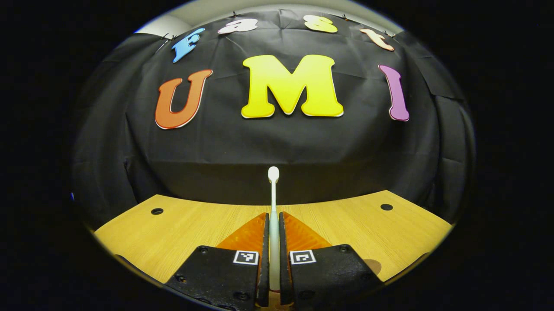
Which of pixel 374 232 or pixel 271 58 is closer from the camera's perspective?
pixel 374 232

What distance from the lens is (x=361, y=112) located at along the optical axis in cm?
42.1

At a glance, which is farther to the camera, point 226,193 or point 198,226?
point 226,193

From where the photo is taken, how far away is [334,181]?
468 mm

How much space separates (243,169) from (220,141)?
13.2 centimetres

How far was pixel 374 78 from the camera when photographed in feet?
1.26

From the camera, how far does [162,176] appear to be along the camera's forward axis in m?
0.44

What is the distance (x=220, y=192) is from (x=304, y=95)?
19.23 inches

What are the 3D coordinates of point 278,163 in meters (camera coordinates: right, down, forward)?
(0.006, 0.020, 0.445)

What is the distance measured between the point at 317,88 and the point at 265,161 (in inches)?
13.30

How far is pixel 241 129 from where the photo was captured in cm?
43.4

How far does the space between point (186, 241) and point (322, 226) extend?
37.7cm

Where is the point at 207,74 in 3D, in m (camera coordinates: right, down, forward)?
(-0.272, -0.382, 0.407)

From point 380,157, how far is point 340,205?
10.99 inches

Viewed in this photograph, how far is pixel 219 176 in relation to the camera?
451 millimetres

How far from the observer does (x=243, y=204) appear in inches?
18.83

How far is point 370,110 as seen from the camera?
1.376ft

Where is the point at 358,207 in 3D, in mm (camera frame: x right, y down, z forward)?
(303, 205, 417)

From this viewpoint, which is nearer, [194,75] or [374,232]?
[374,232]

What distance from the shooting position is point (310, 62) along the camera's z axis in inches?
15.27

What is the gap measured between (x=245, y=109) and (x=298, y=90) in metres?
0.19
